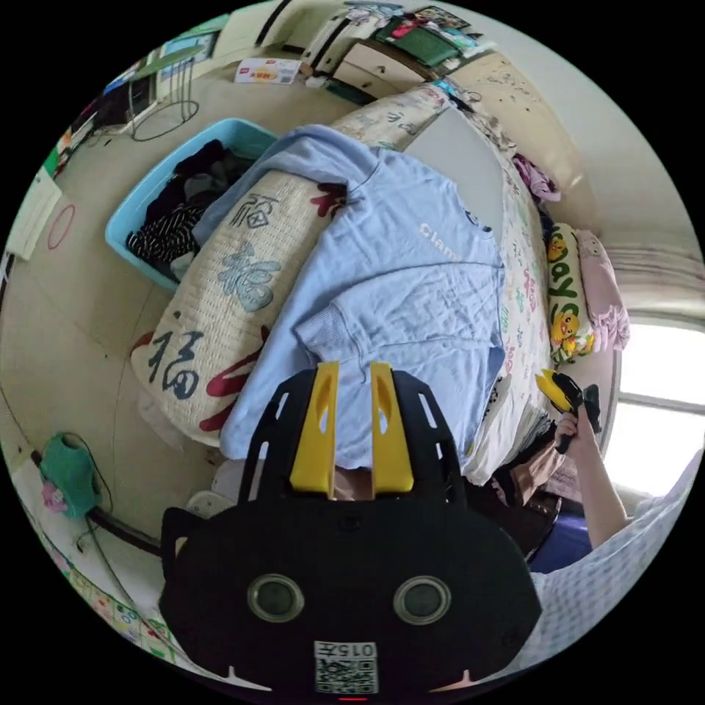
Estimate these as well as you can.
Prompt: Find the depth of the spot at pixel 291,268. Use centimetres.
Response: 28 centimetres.

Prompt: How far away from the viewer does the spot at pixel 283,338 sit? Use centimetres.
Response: 26 centimetres.

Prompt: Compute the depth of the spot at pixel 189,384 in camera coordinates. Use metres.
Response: 0.23 metres.

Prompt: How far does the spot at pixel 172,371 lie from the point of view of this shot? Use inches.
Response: 9 inches.

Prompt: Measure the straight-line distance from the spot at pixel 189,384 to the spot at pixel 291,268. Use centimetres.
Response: 22 centimetres.

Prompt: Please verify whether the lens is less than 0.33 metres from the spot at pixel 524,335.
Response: No.

